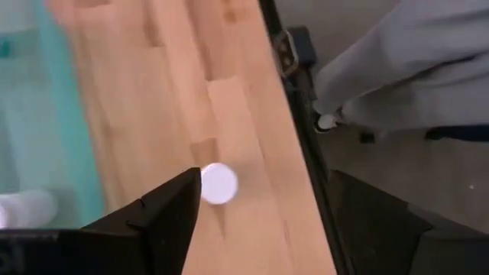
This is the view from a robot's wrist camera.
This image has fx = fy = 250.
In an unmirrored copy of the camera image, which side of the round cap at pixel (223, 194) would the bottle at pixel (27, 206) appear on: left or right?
Left
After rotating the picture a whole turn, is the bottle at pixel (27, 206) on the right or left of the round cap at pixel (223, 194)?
Left
